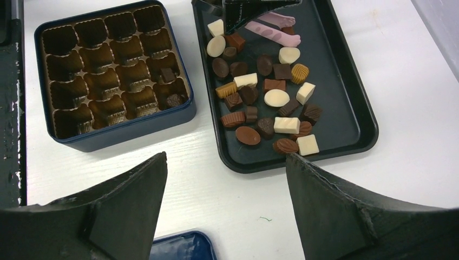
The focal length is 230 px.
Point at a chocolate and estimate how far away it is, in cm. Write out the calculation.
Position in the image: (247, 135)
Edges: (235, 131), (260, 140)
Span in pixels = sqrt((260 - 235)**2 + (140 - 131)**2) = 27 px
True span ~ 3.7 cm
Distance from the camera = focal length * true span / span in pixels = 230 * 3.7 / 27 = 31.5 cm
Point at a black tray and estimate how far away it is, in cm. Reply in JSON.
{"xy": [345, 130], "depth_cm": 36.6}
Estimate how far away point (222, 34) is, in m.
0.389
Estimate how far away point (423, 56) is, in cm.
41.6
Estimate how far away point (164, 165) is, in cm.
14.2
